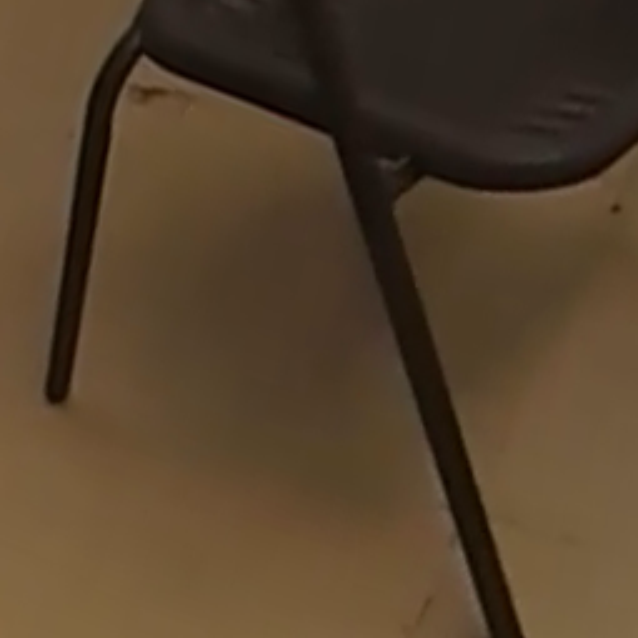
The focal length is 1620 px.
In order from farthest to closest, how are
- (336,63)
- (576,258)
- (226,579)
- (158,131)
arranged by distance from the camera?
(158,131) → (576,258) → (226,579) → (336,63)

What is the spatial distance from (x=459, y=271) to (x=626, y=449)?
27.9 cm

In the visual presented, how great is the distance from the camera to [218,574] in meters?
1.354

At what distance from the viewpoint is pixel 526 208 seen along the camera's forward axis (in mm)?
1740

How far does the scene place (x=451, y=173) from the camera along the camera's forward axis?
3.382ft

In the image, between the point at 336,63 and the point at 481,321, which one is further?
the point at 481,321

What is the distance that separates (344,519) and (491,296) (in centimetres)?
51.3

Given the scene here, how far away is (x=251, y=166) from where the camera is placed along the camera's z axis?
1.873 meters

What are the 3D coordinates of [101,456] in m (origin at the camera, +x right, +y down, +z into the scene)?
(-0.184, 0.115, 1.416)

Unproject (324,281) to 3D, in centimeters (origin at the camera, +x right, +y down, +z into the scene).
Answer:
(0.6, -4.4, 189.4)

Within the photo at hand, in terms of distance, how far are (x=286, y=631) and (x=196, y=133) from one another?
76.3 centimetres

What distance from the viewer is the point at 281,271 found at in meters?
1.918

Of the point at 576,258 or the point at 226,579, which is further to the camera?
the point at 576,258

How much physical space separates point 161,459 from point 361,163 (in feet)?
1.476

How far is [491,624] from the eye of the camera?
122.4 centimetres

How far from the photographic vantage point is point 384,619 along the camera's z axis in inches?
50.66

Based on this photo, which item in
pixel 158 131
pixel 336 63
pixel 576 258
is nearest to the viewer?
pixel 336 63

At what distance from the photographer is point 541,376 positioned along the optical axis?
1.814 m

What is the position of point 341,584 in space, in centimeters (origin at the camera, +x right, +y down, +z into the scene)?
(1.9, 21.1, 132.7)

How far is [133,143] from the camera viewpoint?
6.395ft

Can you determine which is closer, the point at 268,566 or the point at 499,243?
the point at 268,566

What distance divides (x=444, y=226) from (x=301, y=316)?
0.207 m

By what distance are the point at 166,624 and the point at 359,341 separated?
636 mm
